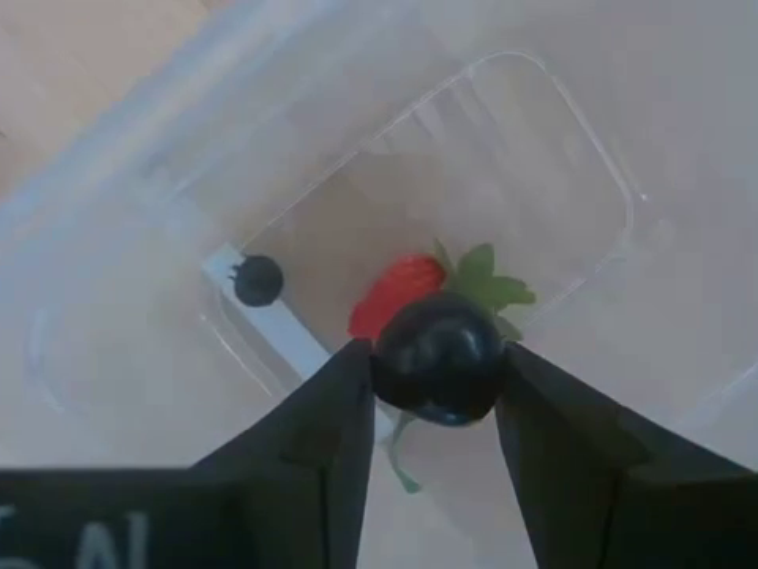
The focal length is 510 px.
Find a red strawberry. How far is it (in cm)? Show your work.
Pixel: (412, 277)
Endpoints: (349, 329), (436, 260)
Apparent span = √((436 − 349)² + (329 − 260)²) = 111 px
Physical span ≈ 3.5 cm
Distance from the camera = focal length × physical span ÷ apparent span = 510 × 3.5 ÷ 111 = 16.1 cm
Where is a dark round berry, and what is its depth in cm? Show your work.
Pixel: (258, 278)
Endpoints: (258, 255), (258, 305)
Apparent span = 305 − 255 = 50 px
Physical span ≈ 1.6 cm
Distance from the camera = focal length × physical span ÷ apparent span = 510 × 1.6 ÷ 50 = 16.3 cm
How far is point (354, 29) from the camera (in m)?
0.151
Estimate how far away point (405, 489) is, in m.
0.183
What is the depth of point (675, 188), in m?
0.169
